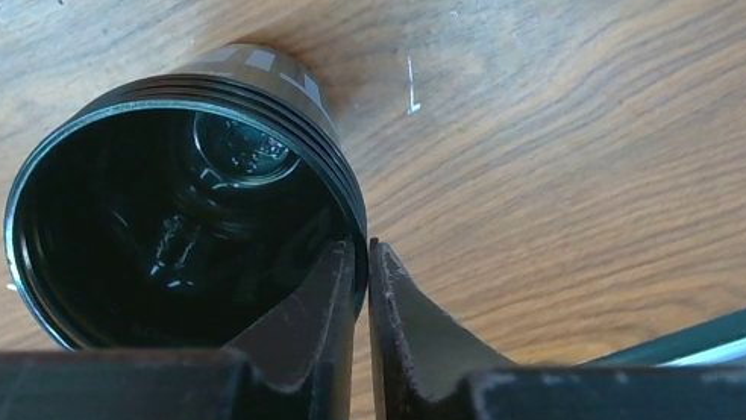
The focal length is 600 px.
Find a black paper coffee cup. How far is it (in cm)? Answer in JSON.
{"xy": [187, 200], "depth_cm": 20.7}
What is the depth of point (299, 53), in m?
0.237
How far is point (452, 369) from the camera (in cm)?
7.4
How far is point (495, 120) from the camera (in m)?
0.251
